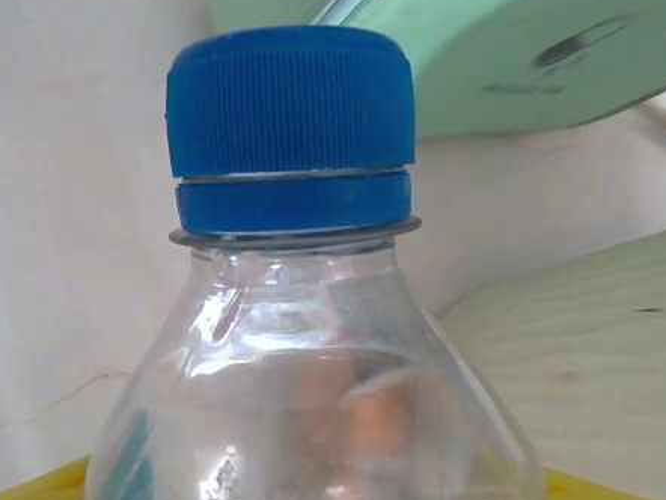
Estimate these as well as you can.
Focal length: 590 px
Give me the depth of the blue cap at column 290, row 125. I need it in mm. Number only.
72
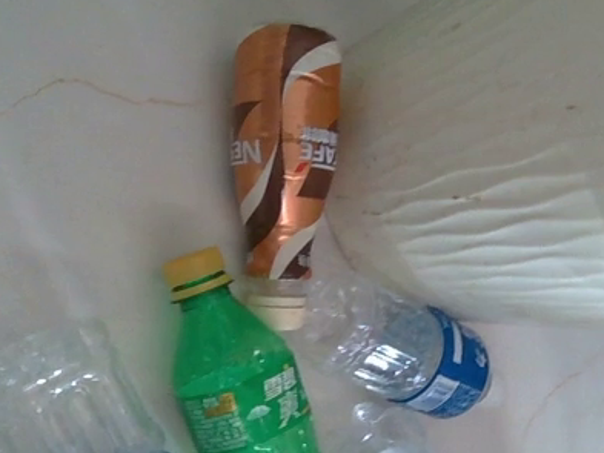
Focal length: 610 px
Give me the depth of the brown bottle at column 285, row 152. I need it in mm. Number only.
320
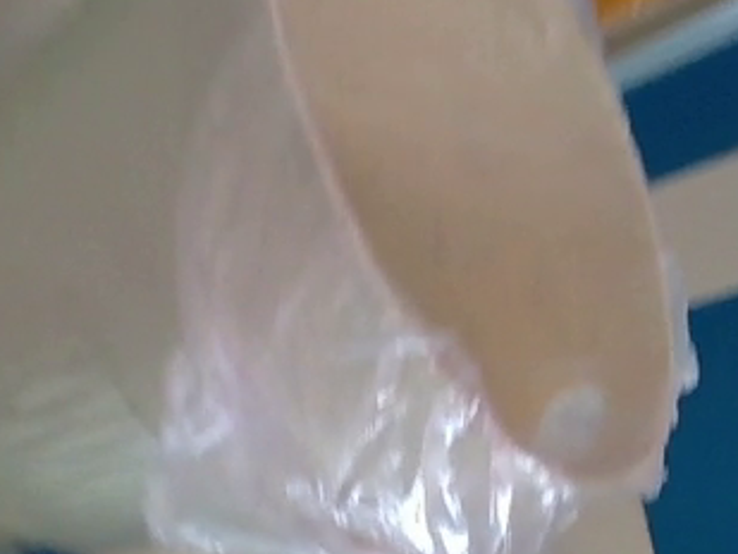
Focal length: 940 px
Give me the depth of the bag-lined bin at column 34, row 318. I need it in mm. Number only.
305
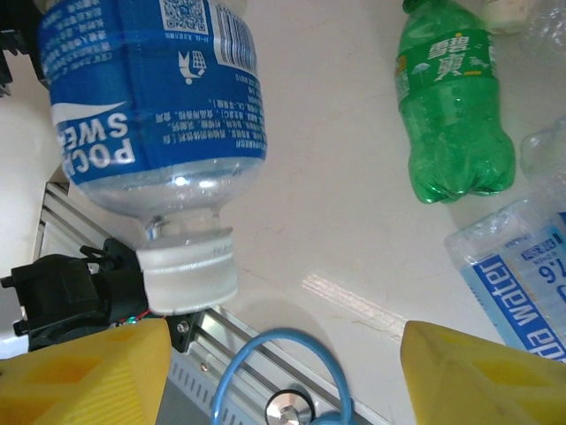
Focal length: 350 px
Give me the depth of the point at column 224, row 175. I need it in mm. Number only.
97
